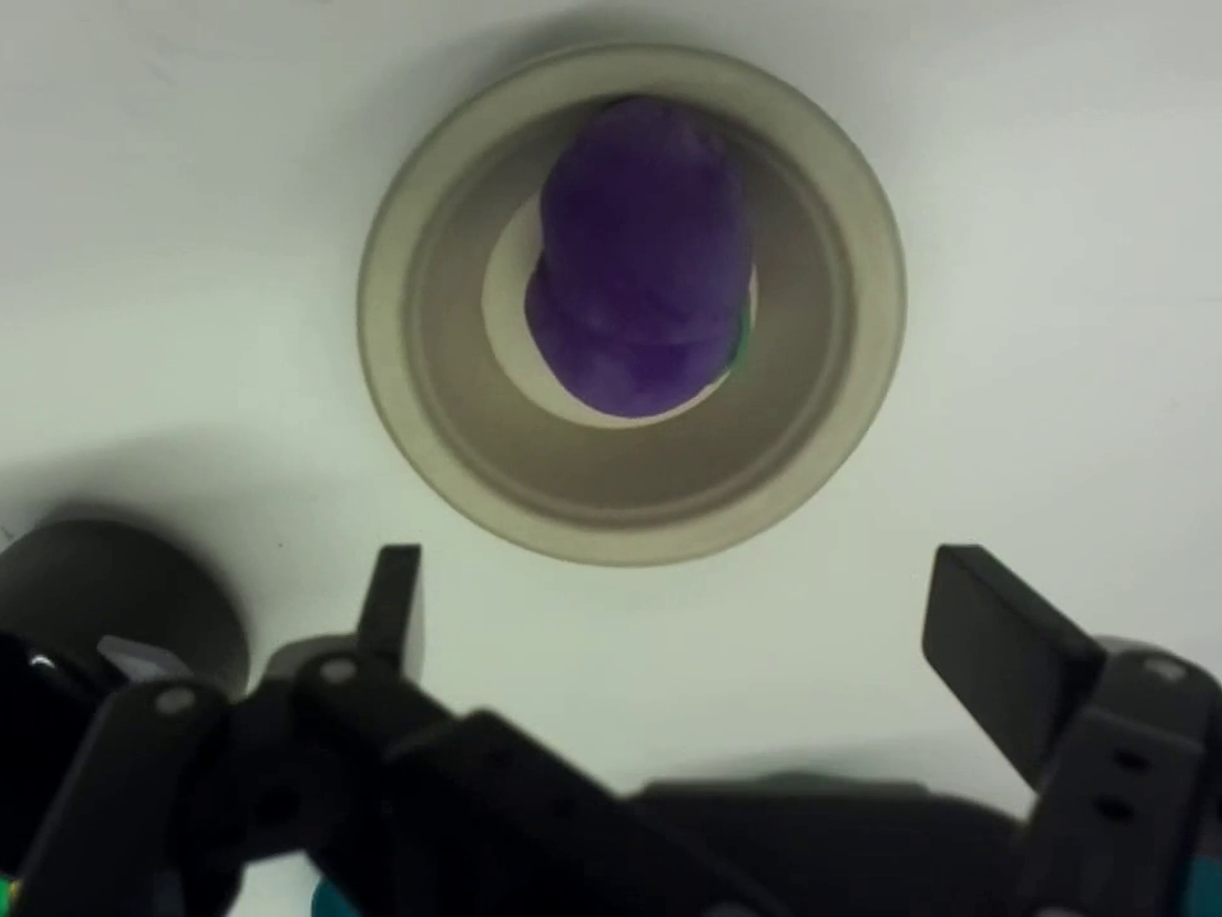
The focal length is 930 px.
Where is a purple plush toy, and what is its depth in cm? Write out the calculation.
Location: (638, 288)
Edges: (619, 416), (666, 102)
Span in the image = √((666 − 619)² + (416 − 102)²) = 317 px
True span ≈ 8.4 cm
Distance from the camera = focal length × true span ÷ span in the image = 930 × 8.4 ÷ 317 = 24.6 cm
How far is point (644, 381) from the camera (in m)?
0.255
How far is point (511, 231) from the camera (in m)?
0.283
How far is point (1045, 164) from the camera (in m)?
0.278
